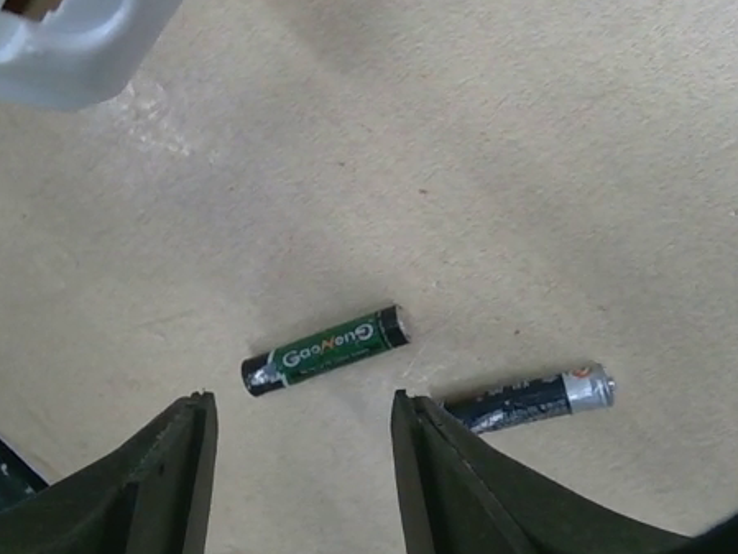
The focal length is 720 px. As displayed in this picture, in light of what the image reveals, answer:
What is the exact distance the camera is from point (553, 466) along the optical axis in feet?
0.598

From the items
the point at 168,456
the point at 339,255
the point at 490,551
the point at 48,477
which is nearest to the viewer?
the point at 490,551

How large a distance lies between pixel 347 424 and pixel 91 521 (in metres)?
0.115

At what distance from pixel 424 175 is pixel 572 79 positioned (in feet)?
0.121

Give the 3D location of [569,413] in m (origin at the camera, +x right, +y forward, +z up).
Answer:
(0.046, 0.169, -0.032)

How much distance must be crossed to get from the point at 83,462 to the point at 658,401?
0.513ft

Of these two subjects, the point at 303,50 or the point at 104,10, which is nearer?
the point at 104,10

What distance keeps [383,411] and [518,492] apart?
0.316ft

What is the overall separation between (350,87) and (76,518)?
0.112m

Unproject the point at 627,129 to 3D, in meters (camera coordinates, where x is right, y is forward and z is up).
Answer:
(0.054, 0.156, 0.031)

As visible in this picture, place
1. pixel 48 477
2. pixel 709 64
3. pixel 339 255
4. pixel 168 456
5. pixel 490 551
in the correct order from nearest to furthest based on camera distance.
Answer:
pixel 490 551 < pixel 168 456 < pixel 709 64 < pixel 339 255 < pixel 48 477

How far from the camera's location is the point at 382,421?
18.5 centimetres

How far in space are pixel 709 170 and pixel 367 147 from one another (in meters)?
0.073

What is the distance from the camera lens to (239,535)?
7.97 inches

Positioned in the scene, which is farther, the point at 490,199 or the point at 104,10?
the point at 490,199

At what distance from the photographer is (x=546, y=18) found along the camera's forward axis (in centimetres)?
15.1

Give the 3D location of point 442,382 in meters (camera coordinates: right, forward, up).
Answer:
(0.018, 0.179, -0.026)

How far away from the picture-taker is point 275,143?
0.167 m

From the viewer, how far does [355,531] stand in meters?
0.196

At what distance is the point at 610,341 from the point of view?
0.559 ft

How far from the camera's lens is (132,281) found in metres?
0.183

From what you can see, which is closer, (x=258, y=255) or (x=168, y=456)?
(x=168, y=456)

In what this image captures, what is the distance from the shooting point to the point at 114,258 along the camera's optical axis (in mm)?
181
